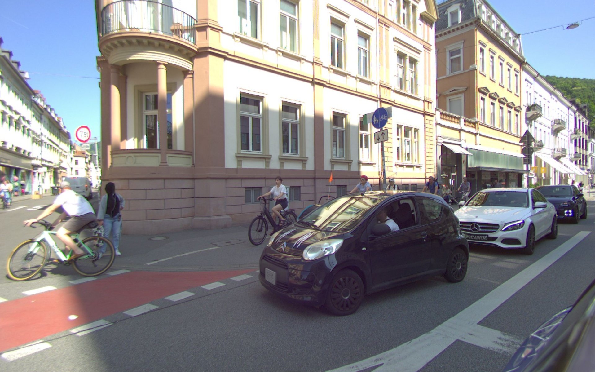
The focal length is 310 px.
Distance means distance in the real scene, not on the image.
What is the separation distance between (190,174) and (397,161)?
39.5 feet

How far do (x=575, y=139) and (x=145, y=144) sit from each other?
232 feet

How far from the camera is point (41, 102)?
47.5 m

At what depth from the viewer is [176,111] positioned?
1057 cm

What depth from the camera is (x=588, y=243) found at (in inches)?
300

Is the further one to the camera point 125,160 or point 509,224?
point 125,160

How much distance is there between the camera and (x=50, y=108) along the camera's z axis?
53.9 m

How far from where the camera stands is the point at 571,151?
172 feet

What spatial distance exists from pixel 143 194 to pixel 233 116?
3.92 metres

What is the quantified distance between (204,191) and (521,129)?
121 ft

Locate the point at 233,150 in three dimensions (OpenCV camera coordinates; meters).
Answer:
(-2.15, -1.10, 10.94)

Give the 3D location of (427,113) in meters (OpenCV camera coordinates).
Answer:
(8.78, -4.36, 20.19)

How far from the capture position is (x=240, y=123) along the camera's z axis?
11192 millimetres

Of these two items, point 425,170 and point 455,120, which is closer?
point 425,170

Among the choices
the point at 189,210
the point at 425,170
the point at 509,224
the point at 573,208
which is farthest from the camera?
the point at 425,170

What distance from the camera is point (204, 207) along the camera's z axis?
10273 millimetres

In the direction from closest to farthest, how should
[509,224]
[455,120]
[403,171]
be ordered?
[509,224]
[403,171]
[455,120]

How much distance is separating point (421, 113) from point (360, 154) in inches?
273

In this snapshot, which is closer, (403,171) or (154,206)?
(154,206)

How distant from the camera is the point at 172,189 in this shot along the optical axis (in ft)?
31.8

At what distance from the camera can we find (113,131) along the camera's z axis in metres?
9.83

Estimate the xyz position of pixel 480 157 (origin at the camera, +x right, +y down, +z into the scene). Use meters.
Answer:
(15.32, -1.93, 25.21)

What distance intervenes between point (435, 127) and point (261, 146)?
560 inches
